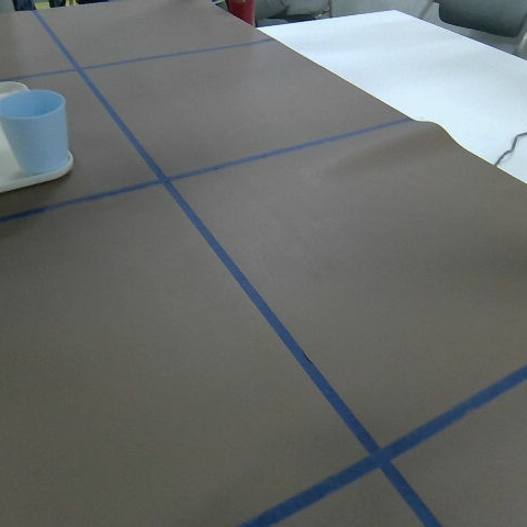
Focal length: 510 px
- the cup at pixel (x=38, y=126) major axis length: 10.2 cm
